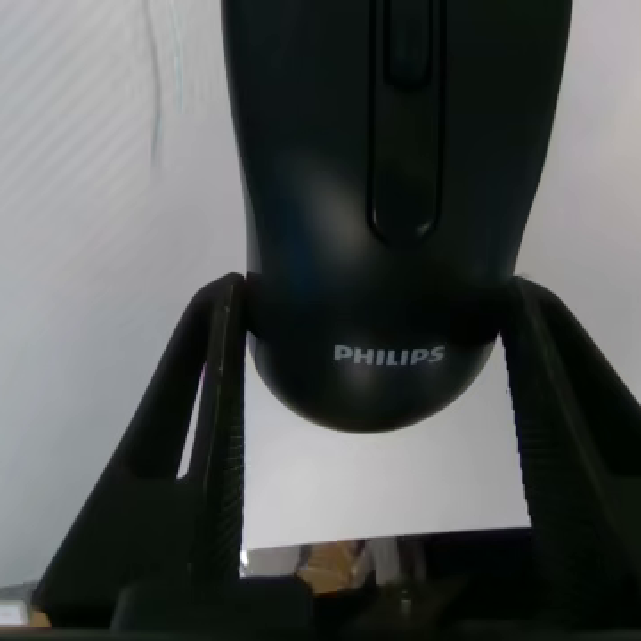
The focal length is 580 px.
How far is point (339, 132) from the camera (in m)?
0.090
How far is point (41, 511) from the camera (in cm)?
25.8
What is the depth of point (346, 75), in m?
0.086
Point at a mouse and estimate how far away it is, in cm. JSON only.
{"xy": [394, 91], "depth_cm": 8.7}
